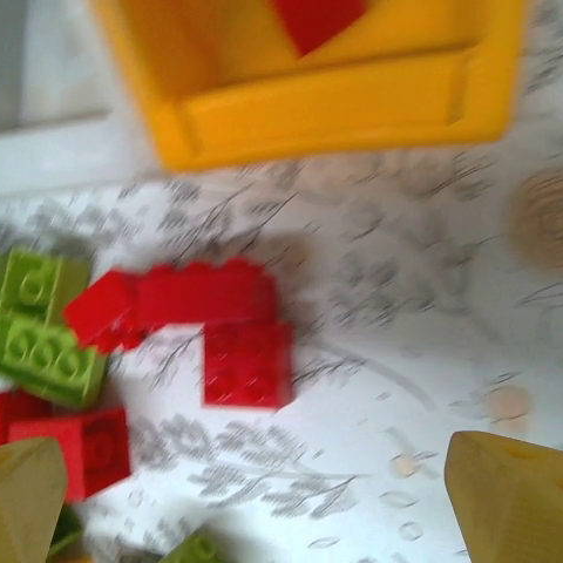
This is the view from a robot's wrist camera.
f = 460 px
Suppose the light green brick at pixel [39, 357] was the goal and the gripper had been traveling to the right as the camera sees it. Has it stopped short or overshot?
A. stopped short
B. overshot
B.
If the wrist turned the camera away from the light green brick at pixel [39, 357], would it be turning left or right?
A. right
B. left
A.
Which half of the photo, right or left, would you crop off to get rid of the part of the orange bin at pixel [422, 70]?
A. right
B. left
A.
